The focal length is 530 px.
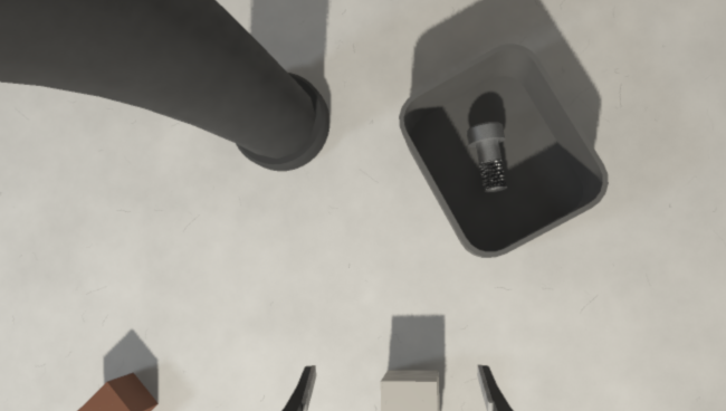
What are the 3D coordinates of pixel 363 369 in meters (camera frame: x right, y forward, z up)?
(0.001, 0.464, -0.144)

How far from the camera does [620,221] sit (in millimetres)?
439

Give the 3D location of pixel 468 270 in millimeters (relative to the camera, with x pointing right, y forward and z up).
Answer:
(92, 457, -57)

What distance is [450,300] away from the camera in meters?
0.457

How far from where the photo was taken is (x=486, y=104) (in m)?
0.466

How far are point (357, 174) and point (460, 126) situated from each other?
10.2 cm

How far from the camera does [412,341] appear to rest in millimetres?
459

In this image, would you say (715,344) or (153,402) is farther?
(153,402)

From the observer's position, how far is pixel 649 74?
448mm

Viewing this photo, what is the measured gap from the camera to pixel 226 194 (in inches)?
19.82

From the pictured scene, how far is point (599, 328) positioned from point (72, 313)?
48.3 cm

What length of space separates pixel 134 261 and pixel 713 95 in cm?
54.0

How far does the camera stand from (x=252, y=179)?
50.1 centimetres

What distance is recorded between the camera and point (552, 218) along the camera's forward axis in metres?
0.446

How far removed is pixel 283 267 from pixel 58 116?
281 millimetres
